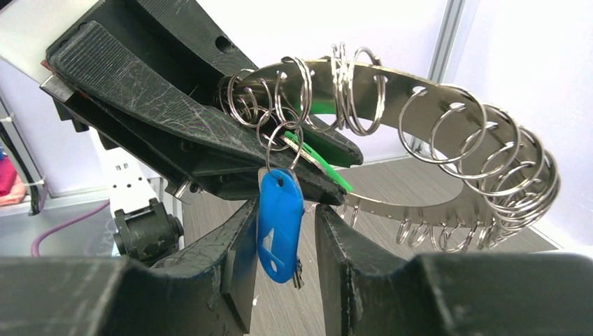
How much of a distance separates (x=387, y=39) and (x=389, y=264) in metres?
0.804

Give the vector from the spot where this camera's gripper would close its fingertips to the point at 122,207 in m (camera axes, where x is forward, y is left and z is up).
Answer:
(0.271, 0.236, -0.032)

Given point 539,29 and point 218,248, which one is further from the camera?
point 539,29

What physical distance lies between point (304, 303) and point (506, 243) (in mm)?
438

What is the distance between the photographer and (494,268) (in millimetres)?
34

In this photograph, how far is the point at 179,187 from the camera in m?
0.165

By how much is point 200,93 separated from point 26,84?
63.7 cm

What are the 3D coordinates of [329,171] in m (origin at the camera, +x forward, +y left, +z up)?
(0.127, -0.015, 0.000)

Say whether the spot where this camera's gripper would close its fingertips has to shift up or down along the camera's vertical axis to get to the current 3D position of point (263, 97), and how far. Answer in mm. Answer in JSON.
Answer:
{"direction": "up", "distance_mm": 48}

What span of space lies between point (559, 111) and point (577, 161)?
0.335ft

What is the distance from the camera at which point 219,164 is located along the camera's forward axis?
0.477ft

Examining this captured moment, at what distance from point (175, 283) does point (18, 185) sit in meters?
0.862

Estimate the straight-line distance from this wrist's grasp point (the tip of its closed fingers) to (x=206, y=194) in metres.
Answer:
0.604

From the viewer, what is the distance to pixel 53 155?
2.140 feet

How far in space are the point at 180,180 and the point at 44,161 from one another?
2.251ft

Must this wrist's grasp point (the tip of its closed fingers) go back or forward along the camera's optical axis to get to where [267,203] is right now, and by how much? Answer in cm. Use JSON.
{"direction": "back", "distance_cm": 3.5}

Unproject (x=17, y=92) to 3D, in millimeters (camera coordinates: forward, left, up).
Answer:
(570, 523, 150)

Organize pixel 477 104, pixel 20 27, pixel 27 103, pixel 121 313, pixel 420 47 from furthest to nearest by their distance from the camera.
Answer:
pixel 420 47 > pixel 27 103 > pixel 20 27 > pixel 477 104 > pixel 121 313

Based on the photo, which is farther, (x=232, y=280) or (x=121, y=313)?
(x=232, y=280)

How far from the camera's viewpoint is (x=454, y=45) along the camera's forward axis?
0.782m

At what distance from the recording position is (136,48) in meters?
0.126

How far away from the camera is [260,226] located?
118 millimetres

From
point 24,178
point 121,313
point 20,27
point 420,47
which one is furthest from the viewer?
point 420,47

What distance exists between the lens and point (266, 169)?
126 mm

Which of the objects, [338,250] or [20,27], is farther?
[20,27]

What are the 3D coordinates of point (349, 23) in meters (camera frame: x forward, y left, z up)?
(0.709, -0.133, 0.349)

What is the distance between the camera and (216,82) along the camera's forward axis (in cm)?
13.7
